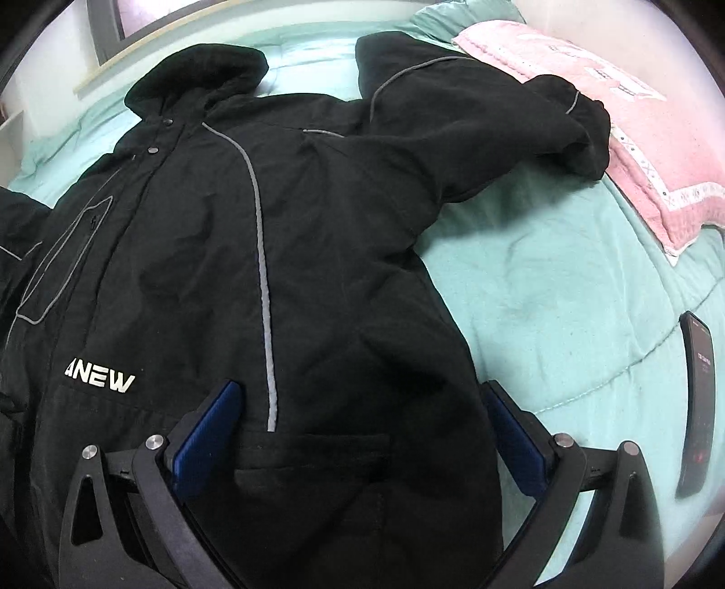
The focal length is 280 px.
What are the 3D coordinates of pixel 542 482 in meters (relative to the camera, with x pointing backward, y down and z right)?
(-0.055, 0.051, 0.052)

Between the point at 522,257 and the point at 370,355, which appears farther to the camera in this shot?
the point at 522,257

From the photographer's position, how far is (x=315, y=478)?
0.086m

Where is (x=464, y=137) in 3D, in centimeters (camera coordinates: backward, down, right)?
(-11.7, -8.4, 5.2)

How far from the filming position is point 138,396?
0.097m

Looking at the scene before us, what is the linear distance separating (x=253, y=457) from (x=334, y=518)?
0.038 meters

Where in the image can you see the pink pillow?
[635,136]

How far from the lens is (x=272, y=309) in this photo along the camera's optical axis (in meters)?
0.131

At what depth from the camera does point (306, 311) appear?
0.132 m

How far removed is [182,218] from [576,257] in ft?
0.961

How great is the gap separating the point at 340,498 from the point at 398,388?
49 millimetres

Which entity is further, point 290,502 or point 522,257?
point 522,257

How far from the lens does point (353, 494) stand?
0.272 ft

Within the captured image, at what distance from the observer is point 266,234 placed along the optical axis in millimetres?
156

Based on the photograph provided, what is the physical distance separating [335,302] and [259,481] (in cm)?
8.6

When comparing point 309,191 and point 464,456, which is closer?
point 464,456

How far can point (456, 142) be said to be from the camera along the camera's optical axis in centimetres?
11.7

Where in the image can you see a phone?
(698, 408)

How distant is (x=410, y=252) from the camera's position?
14.5cm
